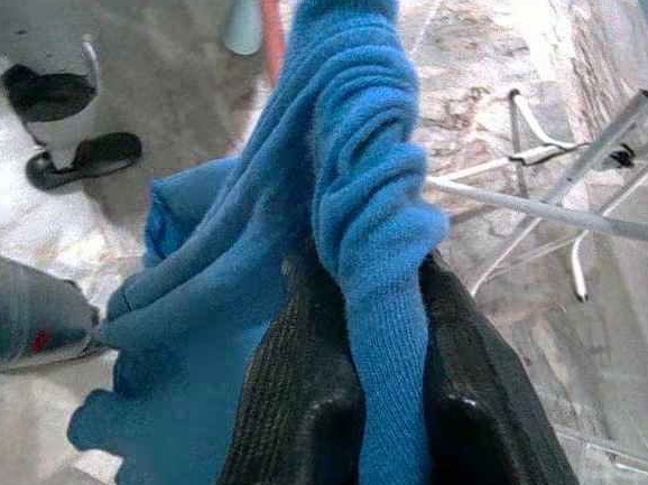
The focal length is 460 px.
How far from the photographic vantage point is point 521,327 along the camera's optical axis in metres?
1.063

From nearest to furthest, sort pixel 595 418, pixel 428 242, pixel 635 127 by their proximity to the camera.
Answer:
pixel 428 242, pixel 635 127, pixel 595 418

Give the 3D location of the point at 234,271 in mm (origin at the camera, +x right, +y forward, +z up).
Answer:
(-20, 102, -7)

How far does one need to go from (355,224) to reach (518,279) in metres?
1.121

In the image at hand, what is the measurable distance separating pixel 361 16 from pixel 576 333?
1.244 meters

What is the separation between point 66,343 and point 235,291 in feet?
1.149

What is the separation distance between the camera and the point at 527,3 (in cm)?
124.6

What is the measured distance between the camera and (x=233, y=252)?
0.101 meters

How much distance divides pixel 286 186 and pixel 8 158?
33.23 inches

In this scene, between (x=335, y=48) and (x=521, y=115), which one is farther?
(x=521, y=115)

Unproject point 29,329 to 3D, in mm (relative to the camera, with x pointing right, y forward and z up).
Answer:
(-205, 321, -61)

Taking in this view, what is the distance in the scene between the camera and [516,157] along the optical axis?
960 millimetres

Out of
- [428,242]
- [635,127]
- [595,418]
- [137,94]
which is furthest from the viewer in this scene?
[595,418]

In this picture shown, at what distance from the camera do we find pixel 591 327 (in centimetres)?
114.1

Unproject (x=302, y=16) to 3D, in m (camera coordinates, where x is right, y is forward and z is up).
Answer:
(-0.004, 0.084, 0.042)

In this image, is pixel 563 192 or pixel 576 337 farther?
pixel 576 337

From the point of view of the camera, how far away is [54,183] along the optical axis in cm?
75.5

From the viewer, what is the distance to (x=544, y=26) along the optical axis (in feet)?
4.119

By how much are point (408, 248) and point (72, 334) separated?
400 mm

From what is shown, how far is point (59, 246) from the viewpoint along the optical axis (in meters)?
0.755

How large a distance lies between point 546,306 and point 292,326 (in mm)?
1181

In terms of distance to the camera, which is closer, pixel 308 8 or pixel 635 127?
pixel 308 8

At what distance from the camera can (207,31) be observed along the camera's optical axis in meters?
0.901
